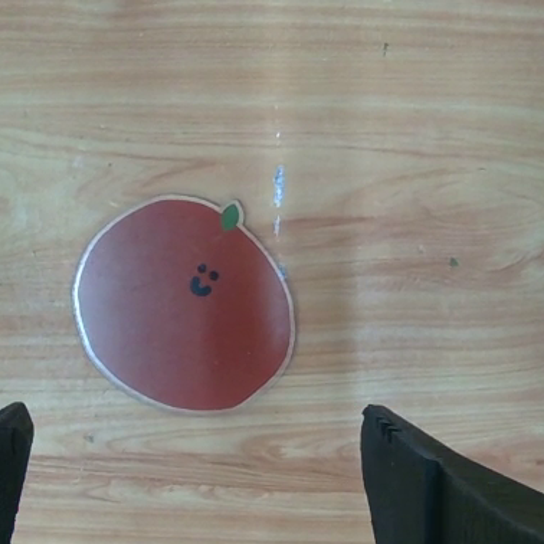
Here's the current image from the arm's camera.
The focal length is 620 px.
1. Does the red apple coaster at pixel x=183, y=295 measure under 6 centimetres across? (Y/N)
N
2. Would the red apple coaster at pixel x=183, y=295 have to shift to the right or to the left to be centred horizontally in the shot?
right
